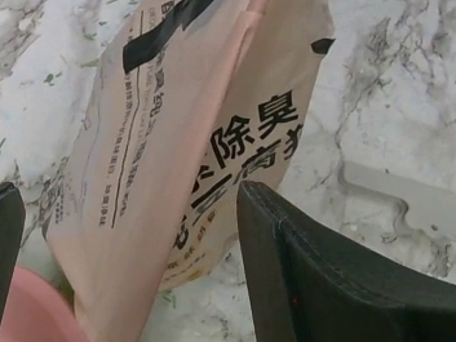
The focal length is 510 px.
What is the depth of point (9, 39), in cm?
46.5
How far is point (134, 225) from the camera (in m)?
0.189
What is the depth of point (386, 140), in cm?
43.4
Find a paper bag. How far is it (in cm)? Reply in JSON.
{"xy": [204, 81], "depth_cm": 17.6}
